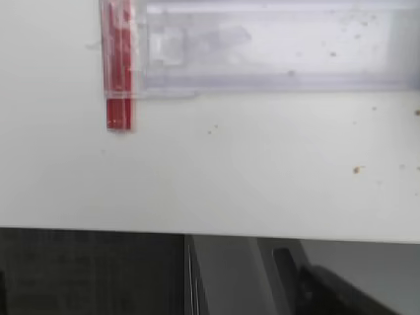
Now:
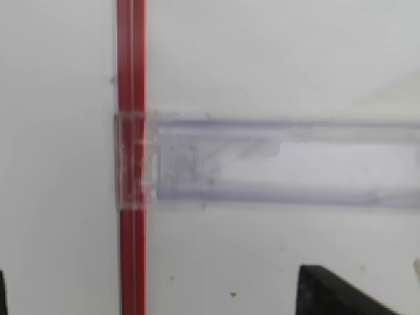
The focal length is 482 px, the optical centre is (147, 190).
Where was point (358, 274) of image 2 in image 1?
out of view
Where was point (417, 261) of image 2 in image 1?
out of view
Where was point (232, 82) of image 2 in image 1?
out of view
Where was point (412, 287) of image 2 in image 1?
out of view
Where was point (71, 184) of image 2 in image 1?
out of view
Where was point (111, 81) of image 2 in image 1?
out of view
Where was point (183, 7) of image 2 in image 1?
out of view
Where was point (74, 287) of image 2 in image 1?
out of view
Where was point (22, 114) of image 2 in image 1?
out of view
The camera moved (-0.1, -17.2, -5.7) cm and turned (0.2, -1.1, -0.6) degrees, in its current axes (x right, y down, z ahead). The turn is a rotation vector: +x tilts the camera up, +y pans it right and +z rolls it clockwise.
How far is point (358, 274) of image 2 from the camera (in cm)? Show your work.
Same point in image 1: out of view, so can't triangulate
Depth by eye ≈ 20.7 cm
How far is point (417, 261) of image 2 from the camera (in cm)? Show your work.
Same point in image 1: out of view, so can't triangulate
Depth by eye ≈ 20.2 cm
